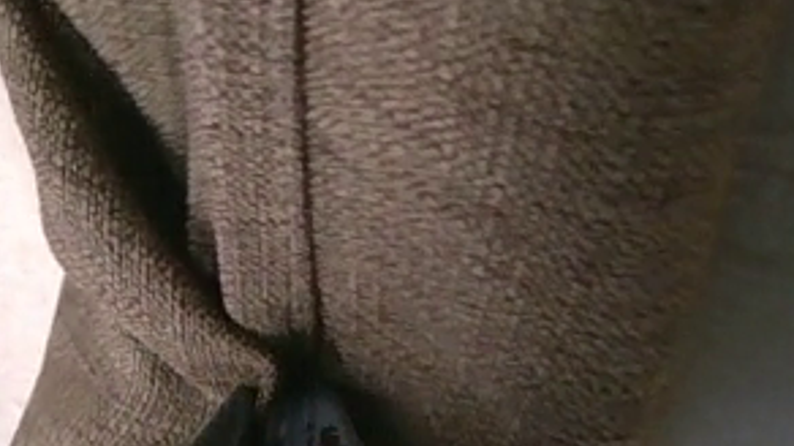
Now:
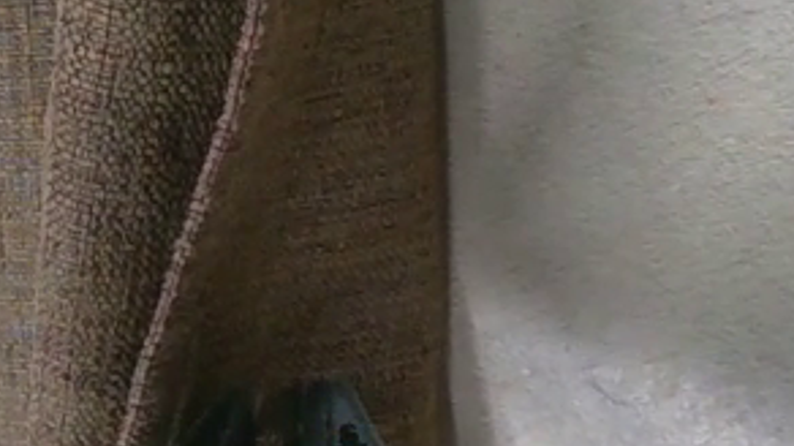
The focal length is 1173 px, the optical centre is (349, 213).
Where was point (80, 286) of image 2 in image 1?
moved
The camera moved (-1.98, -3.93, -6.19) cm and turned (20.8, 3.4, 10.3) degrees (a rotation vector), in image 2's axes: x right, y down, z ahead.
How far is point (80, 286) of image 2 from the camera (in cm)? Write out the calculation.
Same point in image 1: it moved, so can't triangulate
Estimated depth ~ 14.5 cm
